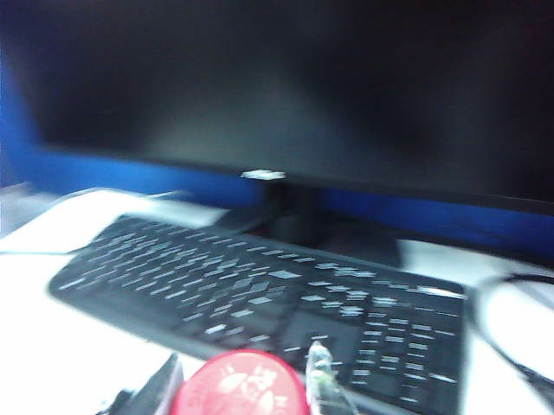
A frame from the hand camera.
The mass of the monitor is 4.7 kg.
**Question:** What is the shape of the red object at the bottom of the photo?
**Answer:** The red object appears round.

**Question:** what depth is the small round red cap @ [240, 384] at
Use a full sentence.
**Answer:** The range from the camera to the small round red cap @ [240, 384] is 8.7 centimeters.

**Question:** Let me check the distance from pixel [59, 200] to pixel [307, 122]. Tell me briefly.
**Answer:** The distance separating pixel [59, 200] and pixel [307, 122] is roughly 61.7 centimeters.

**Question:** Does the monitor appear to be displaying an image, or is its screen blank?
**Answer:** Blank

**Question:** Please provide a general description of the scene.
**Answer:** A black keyboard lies on a bright white surface in front of a large monitor with a blank screen, and the background is blue. At the bottom edge, a round red object with pale markings appears between what look like gripper fingers. A dark cable is visible on the right, and the image is somewhat blurred and overexposed.

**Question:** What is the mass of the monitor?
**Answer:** The mass of the monitor is 4.7 kg.

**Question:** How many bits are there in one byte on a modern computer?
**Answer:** Eight bits

